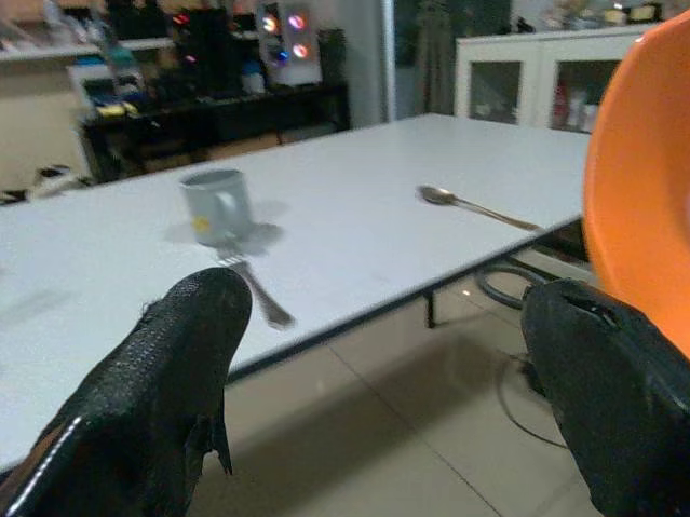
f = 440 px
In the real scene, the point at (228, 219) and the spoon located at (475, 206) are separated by 12.4 inches, point to point.
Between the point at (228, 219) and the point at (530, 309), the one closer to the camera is the point at (530, 309).
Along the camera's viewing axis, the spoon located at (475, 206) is 22.8 inches out.
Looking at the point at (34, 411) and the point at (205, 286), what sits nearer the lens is the point at (205, 286).
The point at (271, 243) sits 21.0 inches from the camera.
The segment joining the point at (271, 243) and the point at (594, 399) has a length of 18.9 inches.
